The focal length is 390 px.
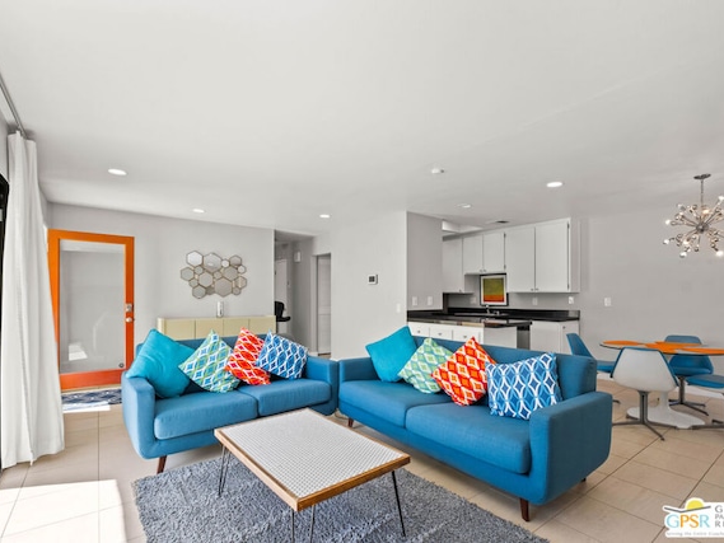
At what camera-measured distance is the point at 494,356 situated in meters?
2.91

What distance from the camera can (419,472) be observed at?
8.40 ft

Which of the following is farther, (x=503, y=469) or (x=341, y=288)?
(x=341, y=288)

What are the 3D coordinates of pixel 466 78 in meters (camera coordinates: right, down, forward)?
(0.55, -1.01, 2.05)

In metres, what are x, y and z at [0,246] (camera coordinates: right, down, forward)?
(-2.47, -0.17, 2.76)

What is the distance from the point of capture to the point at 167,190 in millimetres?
4331

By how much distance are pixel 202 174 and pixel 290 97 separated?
185 cm

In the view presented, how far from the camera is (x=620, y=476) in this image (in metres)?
2.51

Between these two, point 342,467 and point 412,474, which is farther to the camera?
point 412,474

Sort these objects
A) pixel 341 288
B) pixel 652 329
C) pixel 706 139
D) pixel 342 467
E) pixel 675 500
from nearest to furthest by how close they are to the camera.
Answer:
pixel 342 467 → pixel 675 500 → pixel 706 139 → pixel 652 329 → pixel 341 288

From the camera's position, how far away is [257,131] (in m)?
2.78

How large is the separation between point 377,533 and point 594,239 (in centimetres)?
521

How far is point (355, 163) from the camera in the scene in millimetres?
3423

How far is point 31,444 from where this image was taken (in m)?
2.81

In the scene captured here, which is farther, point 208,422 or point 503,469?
point 208,422

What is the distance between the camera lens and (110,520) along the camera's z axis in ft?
6.90

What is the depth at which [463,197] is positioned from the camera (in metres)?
4.57

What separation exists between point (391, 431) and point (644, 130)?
8.99 feet

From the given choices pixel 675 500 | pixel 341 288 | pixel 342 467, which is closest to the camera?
pixel 342 467

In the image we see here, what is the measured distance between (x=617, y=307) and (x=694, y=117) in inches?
140

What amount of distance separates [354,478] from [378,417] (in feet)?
4.21

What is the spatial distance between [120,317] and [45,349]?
2.57m

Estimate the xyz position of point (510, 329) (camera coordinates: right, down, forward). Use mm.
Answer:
(1766, 694, 4604)
